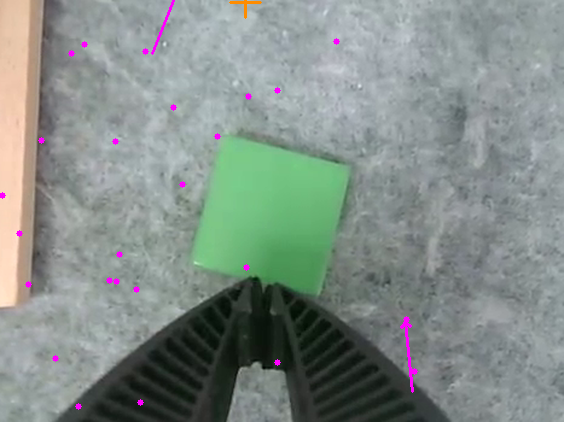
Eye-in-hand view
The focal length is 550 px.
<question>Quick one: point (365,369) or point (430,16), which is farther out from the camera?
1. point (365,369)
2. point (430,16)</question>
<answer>2.</answer>
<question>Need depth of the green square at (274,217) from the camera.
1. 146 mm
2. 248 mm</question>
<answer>1.</answer>
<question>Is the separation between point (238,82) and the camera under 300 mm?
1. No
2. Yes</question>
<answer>2.</answer>
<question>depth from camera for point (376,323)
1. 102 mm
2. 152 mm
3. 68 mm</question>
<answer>2.</answer>
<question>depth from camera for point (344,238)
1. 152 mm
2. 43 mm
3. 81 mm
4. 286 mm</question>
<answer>1.</answer>
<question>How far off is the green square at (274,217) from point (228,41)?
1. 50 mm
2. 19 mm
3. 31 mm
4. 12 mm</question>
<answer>1.</answer>
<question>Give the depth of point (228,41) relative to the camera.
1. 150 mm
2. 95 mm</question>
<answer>1.</answer>
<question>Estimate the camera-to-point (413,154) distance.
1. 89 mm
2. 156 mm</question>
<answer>2.</answer>
